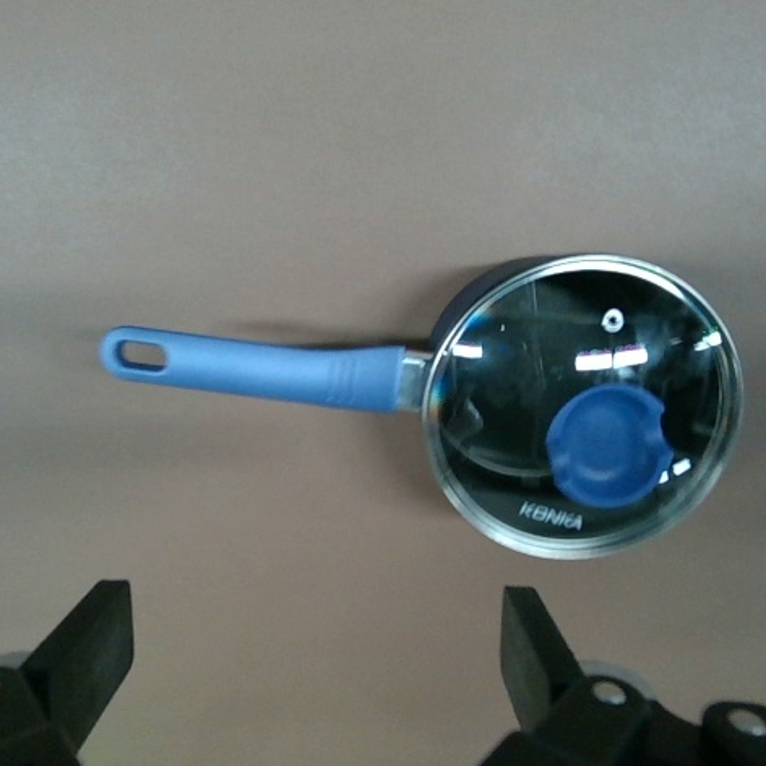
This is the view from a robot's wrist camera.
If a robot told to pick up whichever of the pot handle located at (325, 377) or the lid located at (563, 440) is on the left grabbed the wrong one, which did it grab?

the lid

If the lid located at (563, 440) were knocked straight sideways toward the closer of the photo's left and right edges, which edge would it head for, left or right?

right

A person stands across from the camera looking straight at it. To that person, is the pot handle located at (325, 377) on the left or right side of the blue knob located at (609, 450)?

right

